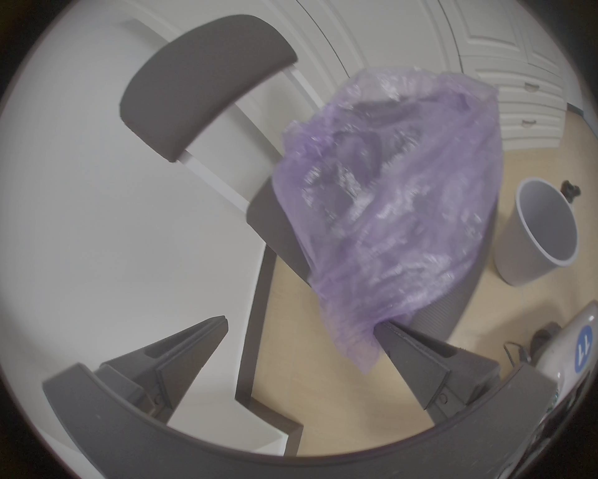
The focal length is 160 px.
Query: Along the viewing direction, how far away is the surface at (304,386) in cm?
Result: 47.0cm
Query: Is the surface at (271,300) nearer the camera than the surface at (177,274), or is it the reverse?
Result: the surface at (177,274)
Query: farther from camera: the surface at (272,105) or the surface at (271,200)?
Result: the surface at (272,105)
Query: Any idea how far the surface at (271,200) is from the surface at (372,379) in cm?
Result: 57.4cm
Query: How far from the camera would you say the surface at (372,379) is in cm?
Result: 36.9cm
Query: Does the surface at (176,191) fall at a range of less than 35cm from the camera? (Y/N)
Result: N
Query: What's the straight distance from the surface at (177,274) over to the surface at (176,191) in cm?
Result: 29.2cm
